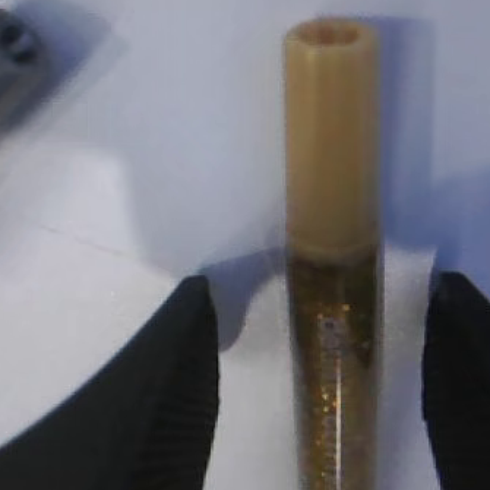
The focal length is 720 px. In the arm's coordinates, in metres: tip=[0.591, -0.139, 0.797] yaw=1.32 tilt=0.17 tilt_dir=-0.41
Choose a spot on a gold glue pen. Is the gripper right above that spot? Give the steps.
Gold glue pen: pixel (332, 75)
Going straight down, the gripper lands at: (317, 297)
Gap right in the image ≈ 0.002 m
Gap up in the image ≈ 0.046 m
Image right, in the arm's axes = (cos(yaw), sin(yaw)) = (cos(1.32), sin(1.32)) = (0.248, 0.969)
Image up, in the arm's axes = (-sin(yaw), cos(yaw)) = (-0.969, 0.248)
Move = gap right × image right + gap up × image up = 0.002 × (0.248, 0.969) + 0.046 × (-0.969, 0.248) = (-0.044, 0.013) m
Target = tip + move = (0.591, -0.139) + (-0.044, 0.013) = (0.547, -0.126) m
Length of the move = √((-0.044)² + 0.013²) = 0.046 m
Lined up (within 0.02 m)? 0.046 ≥ 0.02, so no
